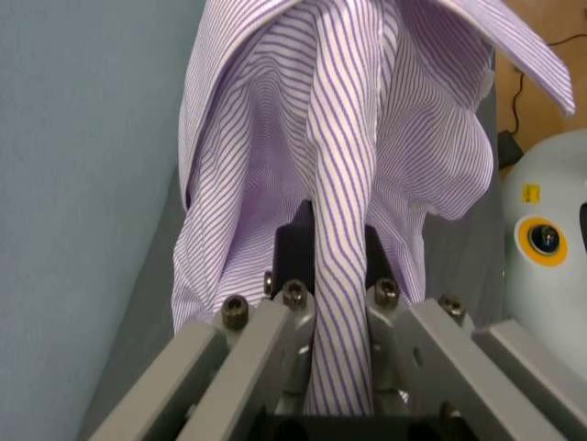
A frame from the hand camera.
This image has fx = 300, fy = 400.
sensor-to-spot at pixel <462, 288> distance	40.5 centimeters
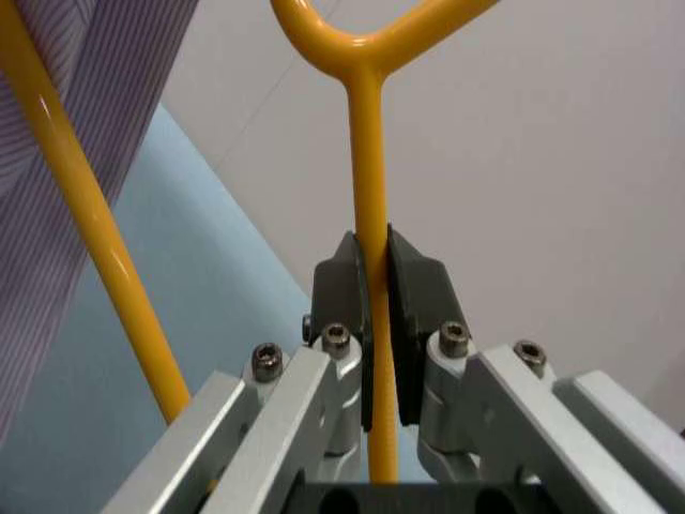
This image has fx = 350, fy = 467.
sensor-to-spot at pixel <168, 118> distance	51.1 centimeters
